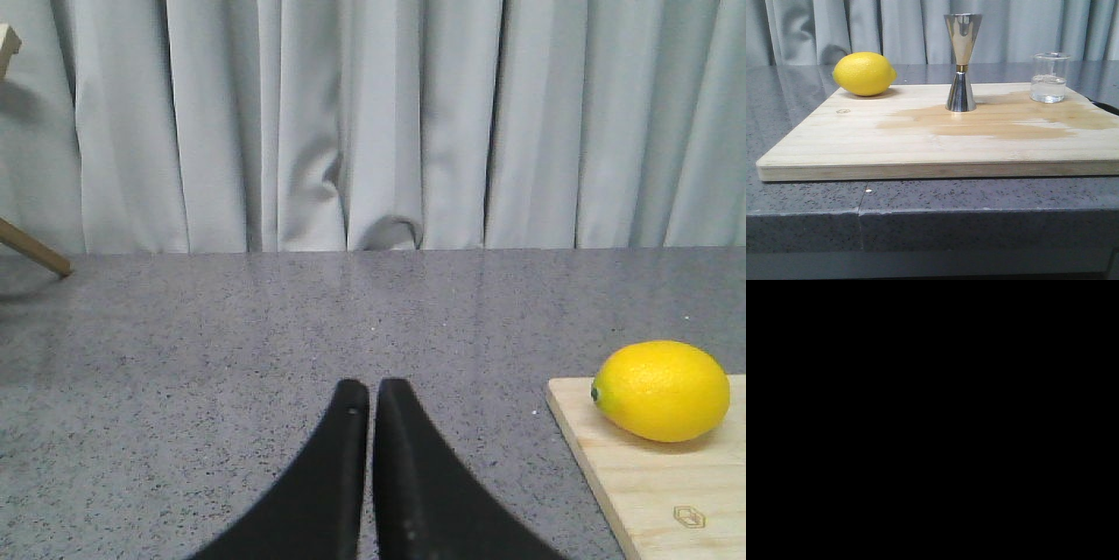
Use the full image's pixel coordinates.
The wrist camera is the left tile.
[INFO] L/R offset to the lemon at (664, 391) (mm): right: 186
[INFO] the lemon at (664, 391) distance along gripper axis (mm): 212
